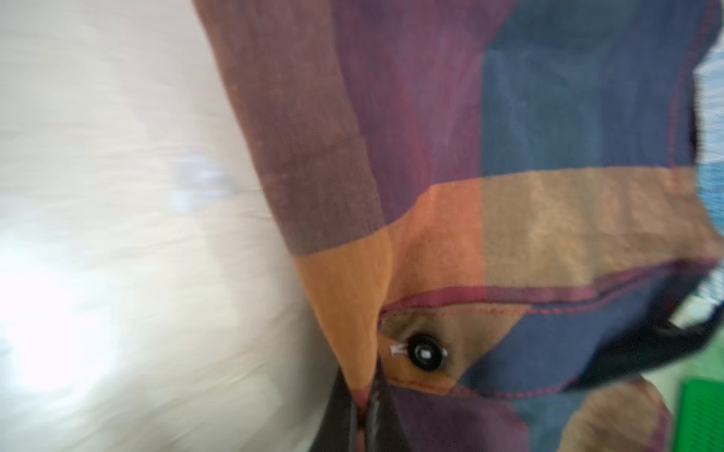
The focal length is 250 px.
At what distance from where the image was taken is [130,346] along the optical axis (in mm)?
61

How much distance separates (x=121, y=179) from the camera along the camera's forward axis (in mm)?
60

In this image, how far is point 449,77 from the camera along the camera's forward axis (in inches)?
3.15

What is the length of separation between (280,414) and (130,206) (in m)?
0.069

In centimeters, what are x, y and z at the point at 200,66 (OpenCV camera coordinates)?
(-4.2, -4.0, 6.9)

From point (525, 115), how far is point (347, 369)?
0.095 m

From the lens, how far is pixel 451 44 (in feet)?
0.258

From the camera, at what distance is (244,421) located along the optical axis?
7.3 centimetres

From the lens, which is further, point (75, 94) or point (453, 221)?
point (453, 221)

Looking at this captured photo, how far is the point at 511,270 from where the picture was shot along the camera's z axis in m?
0.088

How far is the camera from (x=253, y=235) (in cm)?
7.5

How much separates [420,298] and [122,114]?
10.0cm

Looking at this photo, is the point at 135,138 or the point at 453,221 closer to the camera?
the point at 135,138

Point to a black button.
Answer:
(425,352)

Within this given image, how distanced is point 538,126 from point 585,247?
4.2 centimetres

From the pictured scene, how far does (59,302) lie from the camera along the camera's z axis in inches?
2.17

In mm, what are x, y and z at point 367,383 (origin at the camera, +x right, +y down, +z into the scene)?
(3, 43, 73)
